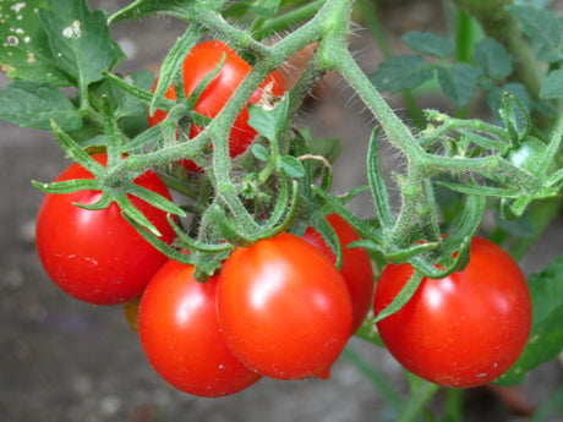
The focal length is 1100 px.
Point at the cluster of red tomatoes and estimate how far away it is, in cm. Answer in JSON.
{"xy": [275, 284], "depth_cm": 27.8}
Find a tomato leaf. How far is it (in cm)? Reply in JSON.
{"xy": [402, 74], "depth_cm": 36.9}
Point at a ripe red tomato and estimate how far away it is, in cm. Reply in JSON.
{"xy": [459, 319], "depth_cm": 29.3}
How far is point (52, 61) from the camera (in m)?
0.334
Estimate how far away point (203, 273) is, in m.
0.299
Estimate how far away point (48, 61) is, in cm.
33.4
